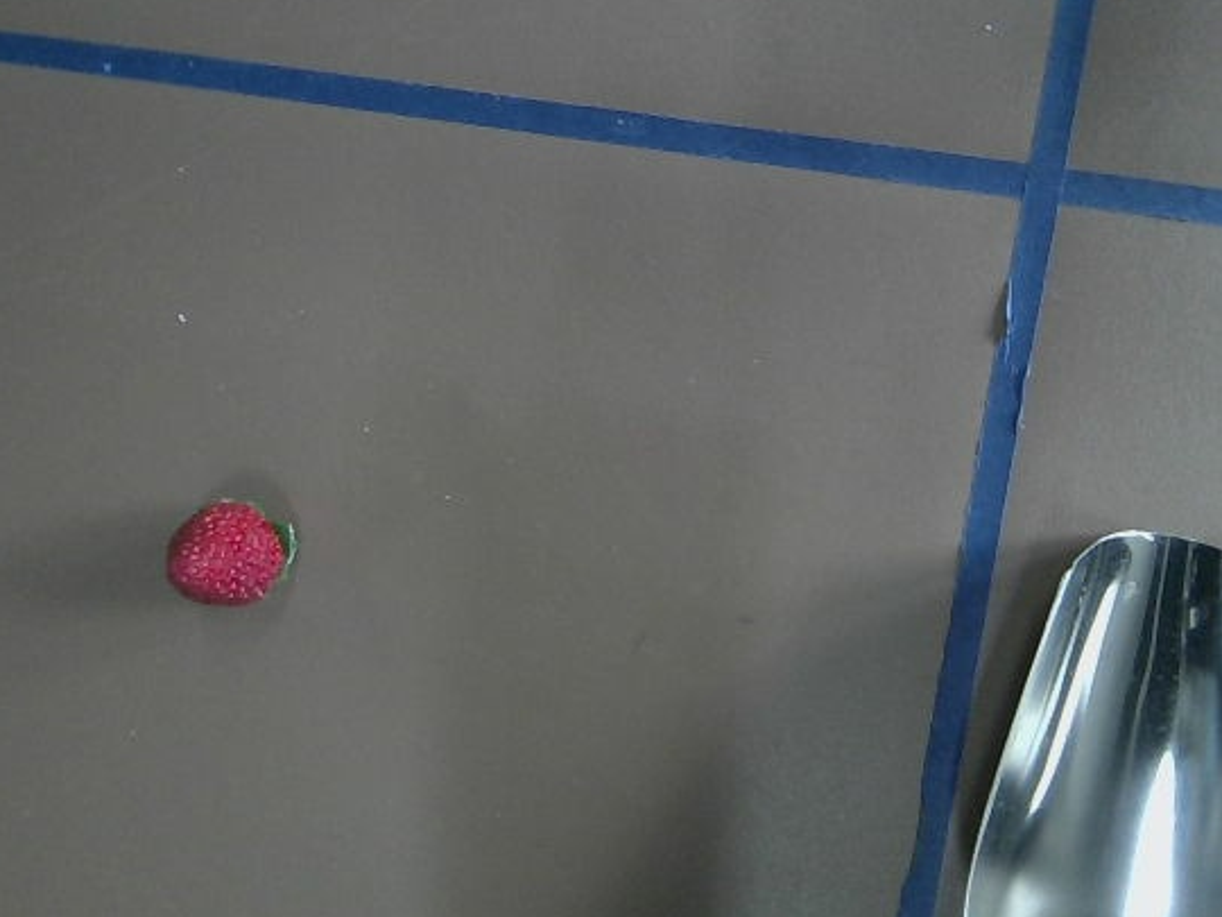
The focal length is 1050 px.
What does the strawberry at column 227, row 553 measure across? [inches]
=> Best guess: 1.3 inches.
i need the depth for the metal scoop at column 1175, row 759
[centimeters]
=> Roughly 27.8 centimeters.
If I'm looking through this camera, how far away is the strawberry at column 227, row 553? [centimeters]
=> Depth: 30.1 centimeters.
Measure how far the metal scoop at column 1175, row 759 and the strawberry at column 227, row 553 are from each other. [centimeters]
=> They're about 26.7 centimeters apart.
